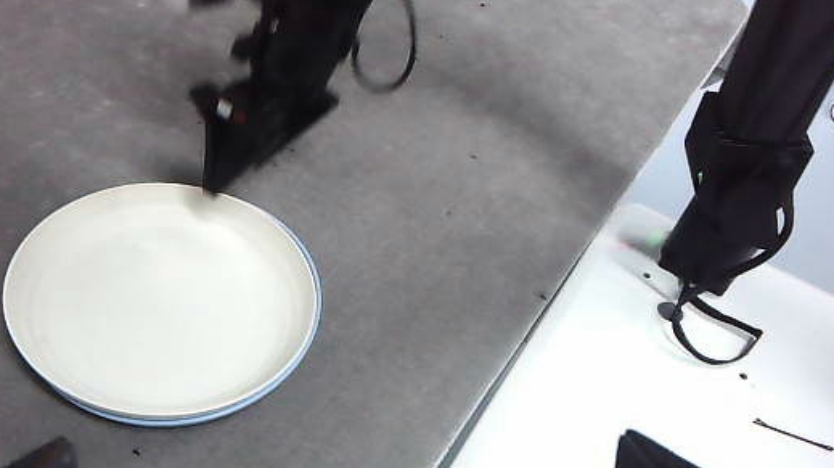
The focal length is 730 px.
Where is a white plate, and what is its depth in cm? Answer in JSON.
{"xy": [161, 303], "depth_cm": 52.4}
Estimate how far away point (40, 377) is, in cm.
47.7
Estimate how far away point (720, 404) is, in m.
0.525
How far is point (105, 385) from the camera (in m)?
0.477
